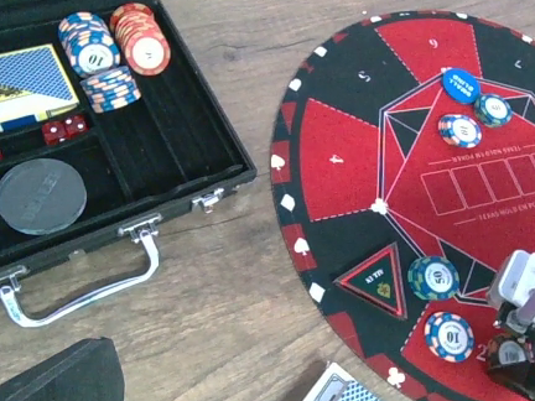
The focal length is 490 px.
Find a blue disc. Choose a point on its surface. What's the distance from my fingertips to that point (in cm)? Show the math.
Where the fingertips would meet: at (344, 365), depth ≈ 9.5 cm
Blue disc: at (462, 86), depth ≈ 55.9 cm
Forward = object depth − fingertip depth = 55.9 − 9.5 = 46.4 cm
Right of the fingertips ≈ 13.9 cm
Down from the fingertips ≈ -15.3 cm
Distance = √(forward² + right² + down²) = √(46.4² + 13.9² + (-15.3)²) = 50.8 cm
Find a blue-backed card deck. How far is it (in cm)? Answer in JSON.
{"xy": [16, 88], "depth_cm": 38.7}
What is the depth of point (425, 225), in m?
0.468
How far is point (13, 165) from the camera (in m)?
0.370
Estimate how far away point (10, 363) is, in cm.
32.5
